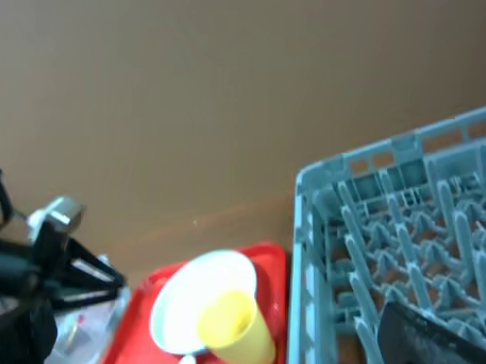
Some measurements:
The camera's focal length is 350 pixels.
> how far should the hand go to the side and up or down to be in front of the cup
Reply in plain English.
I'd say 21 millimeters to the right and 246 millimeters down.
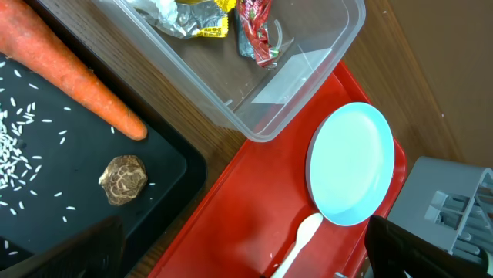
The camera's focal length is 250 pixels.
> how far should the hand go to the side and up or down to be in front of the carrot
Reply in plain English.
I'd say 154 millimeters to the left and 55 millimeters up.
